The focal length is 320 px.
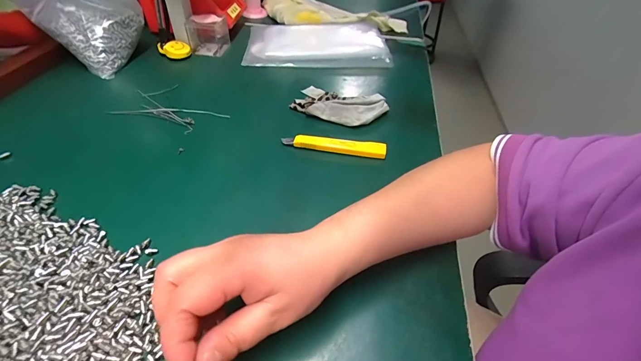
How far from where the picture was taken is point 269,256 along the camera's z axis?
0.200 meters

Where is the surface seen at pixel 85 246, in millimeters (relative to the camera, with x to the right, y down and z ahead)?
(-212, 59, 290)

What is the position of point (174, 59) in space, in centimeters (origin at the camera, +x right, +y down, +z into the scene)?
(-26.0, -21.6, 57.4)

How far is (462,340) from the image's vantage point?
24.6cm

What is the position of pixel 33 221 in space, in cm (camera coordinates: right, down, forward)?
(-27.4, 3.9, 30.6)

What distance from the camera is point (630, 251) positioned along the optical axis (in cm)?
19.0

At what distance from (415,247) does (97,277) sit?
0.872ft

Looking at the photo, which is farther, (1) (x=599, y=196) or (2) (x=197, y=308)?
(1) (x=599, y=196)

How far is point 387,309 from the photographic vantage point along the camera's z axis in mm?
259

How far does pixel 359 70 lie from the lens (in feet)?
1.860

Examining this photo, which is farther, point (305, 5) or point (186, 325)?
point (305, 5)

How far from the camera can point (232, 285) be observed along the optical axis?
0.187 metres

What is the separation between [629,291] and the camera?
0.618ft

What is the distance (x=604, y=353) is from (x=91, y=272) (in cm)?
36.8

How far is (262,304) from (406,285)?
0.445ft

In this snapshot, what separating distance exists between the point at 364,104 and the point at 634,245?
32.3cm

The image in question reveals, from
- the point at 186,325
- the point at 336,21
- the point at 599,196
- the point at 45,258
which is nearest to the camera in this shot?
the point at 186,325

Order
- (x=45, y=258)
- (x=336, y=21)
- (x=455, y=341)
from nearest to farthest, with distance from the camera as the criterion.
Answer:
(x=455, y=341) < (x=45, y=258) < (x=336, y=21)

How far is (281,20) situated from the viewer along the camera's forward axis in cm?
67.6

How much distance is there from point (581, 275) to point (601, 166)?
3.07 inches

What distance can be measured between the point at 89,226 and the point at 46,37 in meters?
0.428

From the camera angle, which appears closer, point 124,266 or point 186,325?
point 186,325

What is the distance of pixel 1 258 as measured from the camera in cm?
27.1
